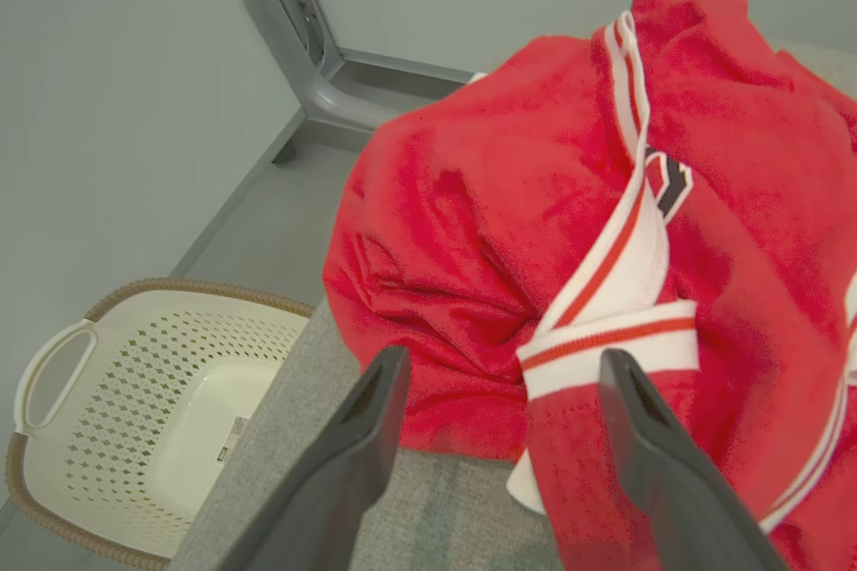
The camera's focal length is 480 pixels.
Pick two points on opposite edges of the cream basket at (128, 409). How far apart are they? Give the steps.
Real size ≈ 25.6 cm
Edges: (58, 534), (202, 282)
Size in pixels = √((202 − 58)² + (534 − 282)²) = 290 px
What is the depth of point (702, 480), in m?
0.072
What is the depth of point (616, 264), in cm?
13.6
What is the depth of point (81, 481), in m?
0.452
